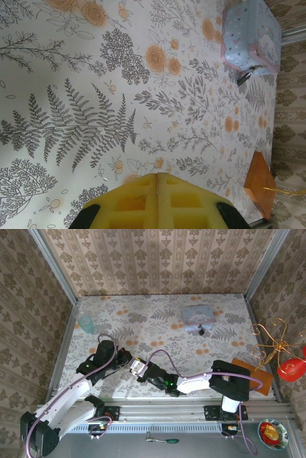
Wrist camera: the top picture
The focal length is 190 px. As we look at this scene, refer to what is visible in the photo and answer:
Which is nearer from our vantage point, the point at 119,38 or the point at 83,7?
the point at 83,7

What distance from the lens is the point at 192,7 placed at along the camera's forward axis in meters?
0.352

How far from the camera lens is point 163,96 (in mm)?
299

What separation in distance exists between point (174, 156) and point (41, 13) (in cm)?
26.3

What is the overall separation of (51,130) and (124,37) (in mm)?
149

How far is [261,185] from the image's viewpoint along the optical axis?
21.80 inches

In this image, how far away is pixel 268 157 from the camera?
64.2 cm

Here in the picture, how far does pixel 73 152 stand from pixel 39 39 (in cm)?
12.1

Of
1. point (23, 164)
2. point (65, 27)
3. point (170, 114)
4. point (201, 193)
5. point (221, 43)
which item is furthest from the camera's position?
point (221, 43)

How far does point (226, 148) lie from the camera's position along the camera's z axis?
44.0 cm

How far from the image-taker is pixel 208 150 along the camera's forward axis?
1.274 feet

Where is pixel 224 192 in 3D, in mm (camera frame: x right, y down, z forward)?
(164, 183, 435)

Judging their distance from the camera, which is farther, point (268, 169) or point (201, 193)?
point (268, 169)

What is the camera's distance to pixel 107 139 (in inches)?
9.17

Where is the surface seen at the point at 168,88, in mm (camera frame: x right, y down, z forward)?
(24, -43, 307)

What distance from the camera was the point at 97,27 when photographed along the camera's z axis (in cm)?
22.3

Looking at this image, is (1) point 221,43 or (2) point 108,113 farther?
(1) point 221,43

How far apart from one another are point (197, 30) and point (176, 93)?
0.464ft

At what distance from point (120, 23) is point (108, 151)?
0.167 metres

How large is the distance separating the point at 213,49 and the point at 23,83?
14.01 inches

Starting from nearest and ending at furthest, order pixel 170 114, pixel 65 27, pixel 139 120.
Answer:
1. pixel 65 27
2. pixel 139 120
3. pixel 170 114

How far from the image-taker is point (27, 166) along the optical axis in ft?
0.578

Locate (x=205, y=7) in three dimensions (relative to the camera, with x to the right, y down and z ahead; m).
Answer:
(0.104, -0.220, 0.380)
